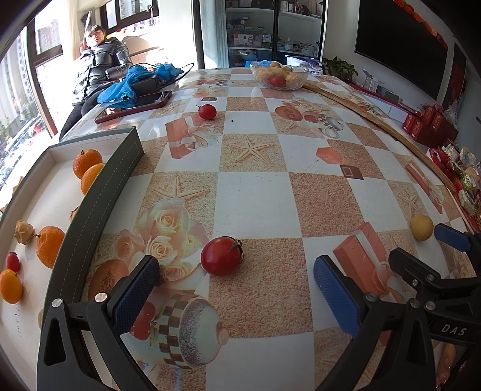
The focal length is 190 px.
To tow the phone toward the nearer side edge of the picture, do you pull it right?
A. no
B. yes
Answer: A.
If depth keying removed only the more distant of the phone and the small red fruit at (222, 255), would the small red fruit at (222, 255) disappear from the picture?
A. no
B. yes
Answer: A.
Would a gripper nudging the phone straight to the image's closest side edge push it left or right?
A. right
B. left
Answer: B.
